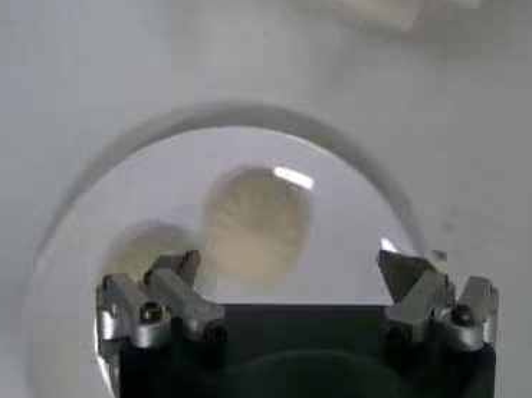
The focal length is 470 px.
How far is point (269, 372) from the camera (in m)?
0.131
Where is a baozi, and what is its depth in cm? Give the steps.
Location: (255, 220)
Edge pixels: (255, 283), (259, 168)
Apparent size = sqrt((259 - 255)**2 + (283 - 168)**2) = 115 px
Actual size ~ 9.5 cm
Distance = focal length * actual size / apparent size = 470 * 9.5 / 115 = 38.8 cm
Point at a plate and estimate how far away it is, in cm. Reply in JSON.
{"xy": [92, 213], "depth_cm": 35.9}
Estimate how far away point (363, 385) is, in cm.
12.6
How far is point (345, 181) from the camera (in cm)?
39.3
